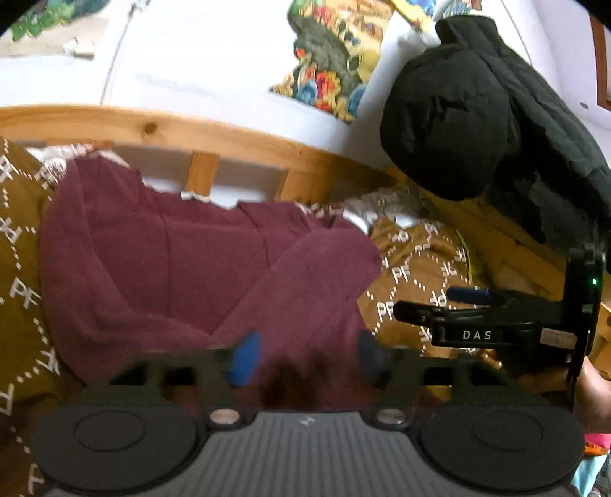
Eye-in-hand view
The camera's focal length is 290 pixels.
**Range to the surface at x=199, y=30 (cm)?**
About 34.8 centimetres

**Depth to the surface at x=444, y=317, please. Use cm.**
About 19.6 centimetres

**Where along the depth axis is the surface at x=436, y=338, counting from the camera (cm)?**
About 19.5 centimetres

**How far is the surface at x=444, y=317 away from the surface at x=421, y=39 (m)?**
About 0.807 metres

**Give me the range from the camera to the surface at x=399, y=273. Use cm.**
About 43.9 centimetres

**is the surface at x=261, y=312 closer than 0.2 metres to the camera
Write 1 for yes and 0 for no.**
0

